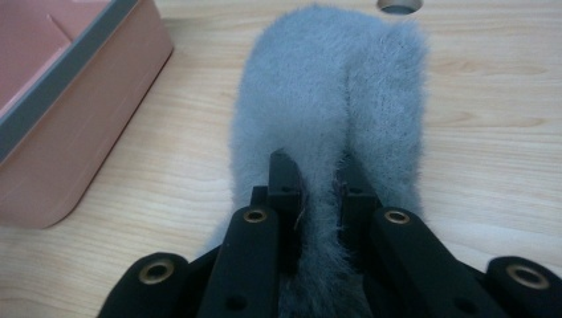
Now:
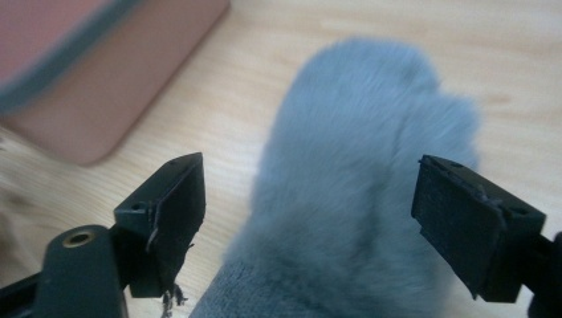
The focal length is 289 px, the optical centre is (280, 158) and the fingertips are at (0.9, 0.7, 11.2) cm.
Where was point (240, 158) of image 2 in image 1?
[205, 194]
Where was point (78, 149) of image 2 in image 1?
[37, 212]
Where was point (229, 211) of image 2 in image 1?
[201, 247]
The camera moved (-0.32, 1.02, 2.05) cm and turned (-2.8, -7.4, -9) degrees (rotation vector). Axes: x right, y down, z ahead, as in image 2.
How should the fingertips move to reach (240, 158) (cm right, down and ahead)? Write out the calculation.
In image 1: (205, 194)
Lens distortion: small
Corrected for the turn = (205, 194) rotated by (2.8, 7.4, 9) degrees = (240, 170)
Shift in y = 170 - 158 = 12 px
Pixels from centre = 170 - 158 = 12 px
Depth = (focal length · move down - pixels from centre · move ahead) / shift = (289 · 1.02 - 12 · 2.05) / 12 = (294.78 - 24.6) / 12 = 270.18 / 12 = 22.5 cm
Right of the camera = (x - centre x) · depth / focal length = (240 - 280) · 22.5 / 289 = -3.1 cm
Down from the camera = (y - centre y) · depth / focal length = (158 - 158) · 22.5 / 289 = 0.0 cm
From the fingertips = (right, down, depth) - fingertips = (-3.1, 0.0, 22.5) - (0.9, 0.7, 11.2) = (-4.0, -0.7, 11.3) cm
Between the fingers? no
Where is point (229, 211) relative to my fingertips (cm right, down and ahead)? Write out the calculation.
In image 1: (201, 247)
Lens distortion: small
Corrected for the turn = (201, 247) rotated by (2.8, 7.4, 9) degrees = (229, 220)
Shift in y = 220 - 211 = 9 px, too small to triangulate
Depth ≈ 19.6 cm
Right of the camera = (x - centre x) · depth / focal length = (229 - 280) · 19.6 / 289 = -3.5 cm
Down from the camera = (y - centre y) · depth / focal length = (211 - 158) · 19.6 / 289 = 3.6 cm
From the fingertips = (right, down, depth) - fingertips = (-3.5, 3.6, 19.6) - (0.9, 0.7, 11.2) = (-4.4, 2.9, 8.4) cm
Between the fingers? no
